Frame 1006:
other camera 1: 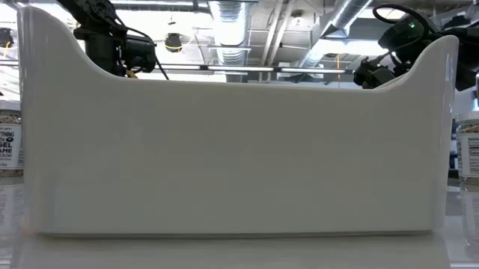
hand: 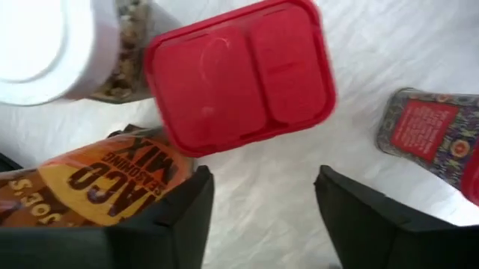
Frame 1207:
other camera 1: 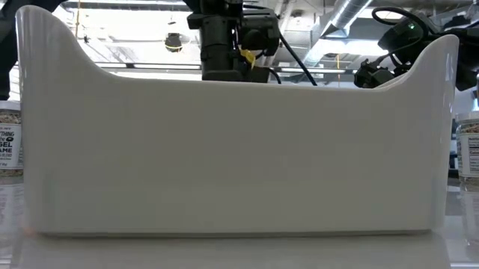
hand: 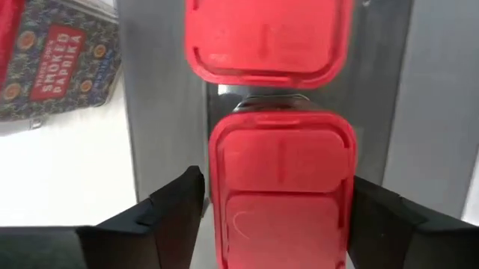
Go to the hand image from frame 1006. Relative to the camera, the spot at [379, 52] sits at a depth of 17 centimetres.
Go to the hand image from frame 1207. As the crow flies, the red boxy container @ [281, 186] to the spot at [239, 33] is 5 centimetres.
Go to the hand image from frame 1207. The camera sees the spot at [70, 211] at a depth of 16 centimetres.
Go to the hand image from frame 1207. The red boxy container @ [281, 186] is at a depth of 8 centimetres.
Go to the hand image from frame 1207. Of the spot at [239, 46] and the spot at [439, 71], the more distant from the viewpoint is the spot at [439, 71].
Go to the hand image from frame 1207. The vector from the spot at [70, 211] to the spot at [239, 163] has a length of 14 centimetres.
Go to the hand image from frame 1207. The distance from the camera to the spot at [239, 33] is 7 centimetres.
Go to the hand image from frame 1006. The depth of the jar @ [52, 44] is 7 centimetres.
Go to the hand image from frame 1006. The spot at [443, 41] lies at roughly 17 centimetres from the camera.
